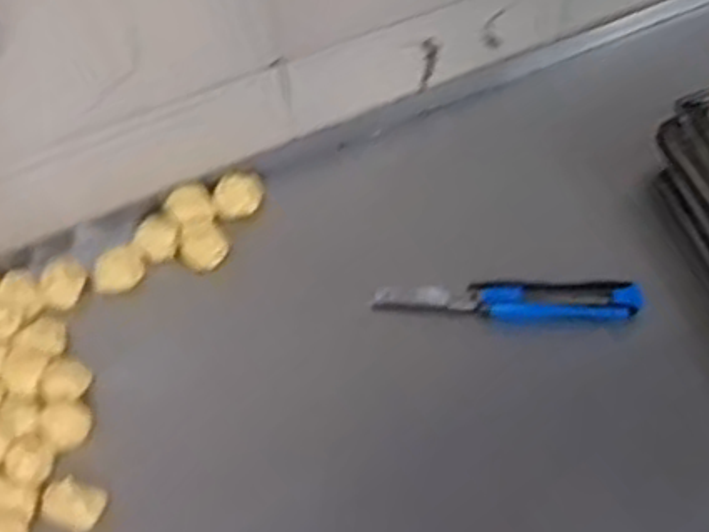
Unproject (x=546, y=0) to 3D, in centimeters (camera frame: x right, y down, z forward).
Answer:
(18.7, -25.8, 92.5)

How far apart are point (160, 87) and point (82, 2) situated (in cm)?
11.2

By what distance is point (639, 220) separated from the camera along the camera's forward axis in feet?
2.996

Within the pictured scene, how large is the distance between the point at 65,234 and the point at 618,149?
53.0 cm

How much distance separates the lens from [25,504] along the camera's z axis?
30.06 inches

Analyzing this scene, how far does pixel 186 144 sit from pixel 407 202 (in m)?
0.229

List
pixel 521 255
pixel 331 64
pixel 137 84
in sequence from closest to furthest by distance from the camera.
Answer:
pixel 137 84, pixel 331 64, pixel 521 255

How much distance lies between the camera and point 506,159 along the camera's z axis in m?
0.960

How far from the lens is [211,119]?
0.869m

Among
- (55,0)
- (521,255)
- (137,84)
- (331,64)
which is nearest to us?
(55,0)

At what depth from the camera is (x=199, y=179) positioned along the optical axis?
91.8cm

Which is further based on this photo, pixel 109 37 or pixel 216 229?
pixel 216 229

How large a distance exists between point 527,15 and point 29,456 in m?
0.599

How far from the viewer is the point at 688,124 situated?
2.865 feet

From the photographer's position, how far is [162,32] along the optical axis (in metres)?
0.768

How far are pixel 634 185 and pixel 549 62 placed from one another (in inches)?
5.77

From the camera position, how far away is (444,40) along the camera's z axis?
36.15 inches

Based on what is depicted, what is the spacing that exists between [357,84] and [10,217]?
330 millimetres

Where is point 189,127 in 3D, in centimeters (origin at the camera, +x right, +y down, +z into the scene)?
(-14.5, -12.3, 86.8)

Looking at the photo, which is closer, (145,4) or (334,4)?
(145,4)

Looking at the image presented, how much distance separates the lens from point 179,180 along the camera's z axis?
2.988ft

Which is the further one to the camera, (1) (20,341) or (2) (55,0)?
(1) (20,341)

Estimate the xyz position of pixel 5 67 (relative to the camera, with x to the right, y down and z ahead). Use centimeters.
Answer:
(-25.3, -14.5, 72.7)
